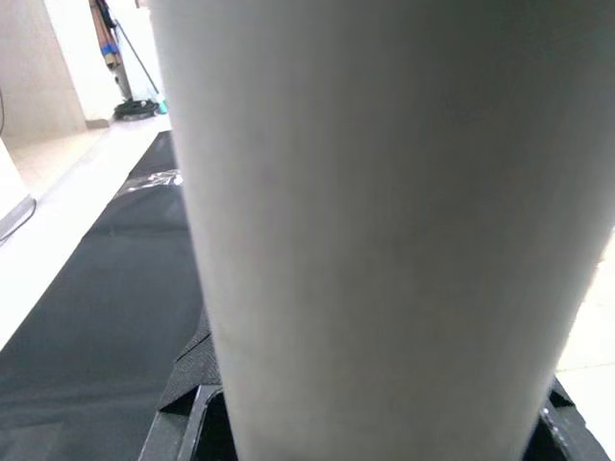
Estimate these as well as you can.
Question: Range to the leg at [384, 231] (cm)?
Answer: 4.7cm

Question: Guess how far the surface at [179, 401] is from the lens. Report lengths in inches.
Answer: 2.7in

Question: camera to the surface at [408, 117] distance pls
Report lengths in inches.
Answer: 1.7in

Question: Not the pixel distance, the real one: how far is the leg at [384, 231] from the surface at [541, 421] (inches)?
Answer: 2.0in

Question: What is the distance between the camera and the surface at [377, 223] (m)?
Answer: 0.047m

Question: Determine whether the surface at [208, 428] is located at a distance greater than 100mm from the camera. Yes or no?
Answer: no

